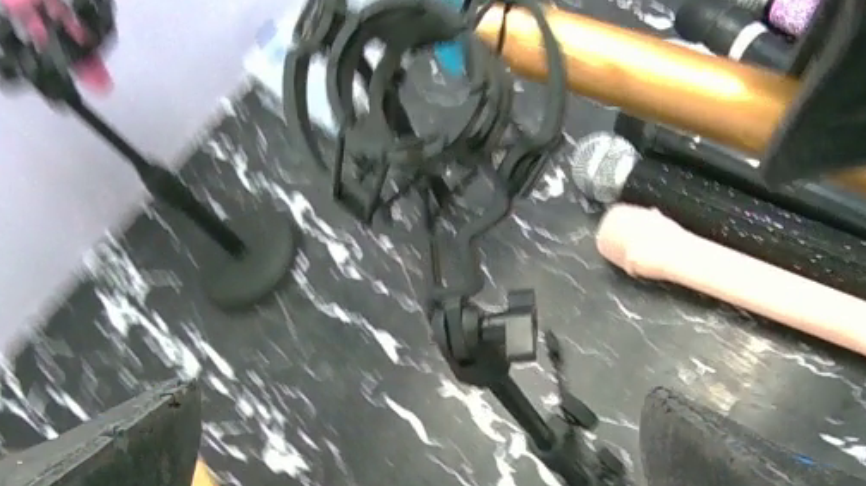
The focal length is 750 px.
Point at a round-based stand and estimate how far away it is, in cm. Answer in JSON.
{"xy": [241, 280], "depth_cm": 68.4}
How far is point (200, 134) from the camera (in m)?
0.81
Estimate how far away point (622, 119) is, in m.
0.58
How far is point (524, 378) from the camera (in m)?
0.56
